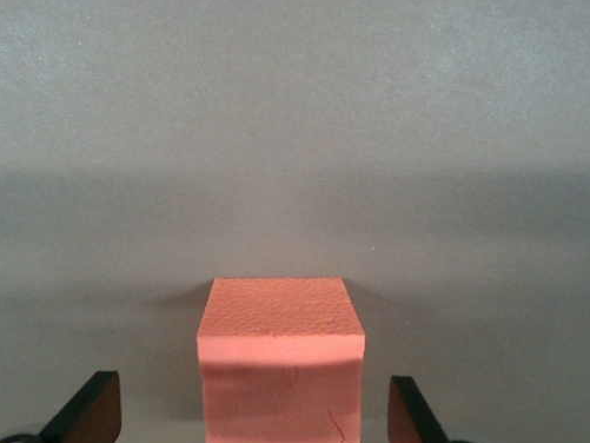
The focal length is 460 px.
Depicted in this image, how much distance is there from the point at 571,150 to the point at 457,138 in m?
0.051

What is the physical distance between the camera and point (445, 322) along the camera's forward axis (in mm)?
215

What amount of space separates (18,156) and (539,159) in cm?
22.5

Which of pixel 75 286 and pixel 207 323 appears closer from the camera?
pixel 207 323

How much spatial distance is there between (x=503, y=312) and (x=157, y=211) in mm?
166

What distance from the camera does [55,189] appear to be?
195mm

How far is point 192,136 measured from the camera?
0.193 m

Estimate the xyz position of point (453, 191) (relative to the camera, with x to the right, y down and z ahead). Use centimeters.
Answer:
(7.0, -1.3, 20.2)

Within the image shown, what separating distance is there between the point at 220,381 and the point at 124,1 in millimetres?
151

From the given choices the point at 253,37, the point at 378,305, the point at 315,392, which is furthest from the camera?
the point at 378,305

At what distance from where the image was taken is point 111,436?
141mm

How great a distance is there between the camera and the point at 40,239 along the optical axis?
0.199m

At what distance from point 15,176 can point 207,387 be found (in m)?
0.126

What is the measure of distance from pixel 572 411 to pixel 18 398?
0.274 meters

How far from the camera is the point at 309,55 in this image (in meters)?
0.188

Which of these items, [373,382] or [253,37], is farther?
[373,382]

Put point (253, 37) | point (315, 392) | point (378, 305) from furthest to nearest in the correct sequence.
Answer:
point (378, 305) → point (253, 37) → point (315, 392)

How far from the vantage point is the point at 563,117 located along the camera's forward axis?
0.648 feet

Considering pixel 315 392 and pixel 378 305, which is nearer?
pixel 315 392

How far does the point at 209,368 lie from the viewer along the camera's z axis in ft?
0.488

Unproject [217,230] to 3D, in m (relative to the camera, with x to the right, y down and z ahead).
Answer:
(-0.035, 0.004, 0.202)

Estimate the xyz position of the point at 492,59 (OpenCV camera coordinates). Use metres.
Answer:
(0.082, -0.067, 0.192)

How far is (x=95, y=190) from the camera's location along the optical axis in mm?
196
